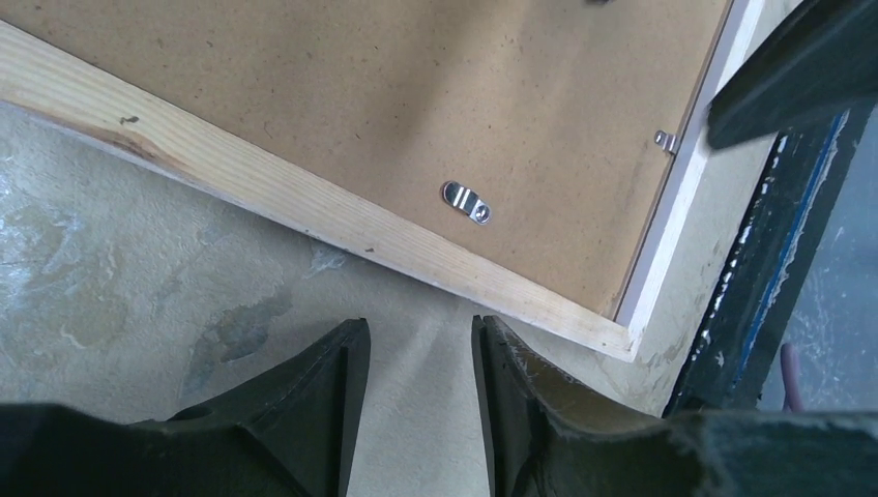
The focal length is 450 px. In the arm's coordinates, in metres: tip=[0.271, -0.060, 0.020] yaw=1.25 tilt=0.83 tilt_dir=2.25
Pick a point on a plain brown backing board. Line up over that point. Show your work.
Plain brown backing board: at (510, 97)
Going straight down, the gripper lands at: (402, 316)
Error right in the image: about 0.038 m
Error up in the image: about 0.078 m
Image right, in the arm's axes = (cos(yaw), sin(yaw)) = (cos(1.25), sin(1.25)) = (0.315, 0.949)
Image up, in the arm's axes = (-sin(yaw), cos(yaw)) = (-0.949, 0.315)
Move = error right * image right + error up * image up = 0.038 * (0.315, 0.949) + 0.078 * (-0.949, 0.315) = (-0.062, 0.061) m
New position = tip + move = (0.271, -0.060) + (-0.062, 0.061) = (0.209, 0.001) m
Distance to move = sqrt((-0.062)^2 + 0.061^2) = 0.087 m
Lined up to begin with (within 0.02 m)? 0.087 >= 0.02, so no
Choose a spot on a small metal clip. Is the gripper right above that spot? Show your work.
Small metal clip: at (459, 196)
Going straight down, the gripper lands at: (402, 316)
Error right in the image: about 0.016 m
Error up in the image: about 0.043 m
Image right, in the arm's axes = (cos(yaw), sin(yaw)) = (cos(1.25), sin(1.25)) = (0.315, 0.949)
Image up, in the arm's axes = (-sin(yaw), cos(yaw)) = (-0.949, 0.315)
Move = error right * image right + error up * image up = 0.016 * (0.315, 0.949) + 0.043 * (-0.949, 0.315) = (-0.036, 0.029) m
New position = tip + move = (0.271, -0.060) + (-0.036, 0.029) = (0.235, -0.031) m
Distance to move = sqrt((-0.036)^2 + 0.029^2) = 0.046 m
Lined up (within 0.02 m)? 0.046 >= 0.02, so no
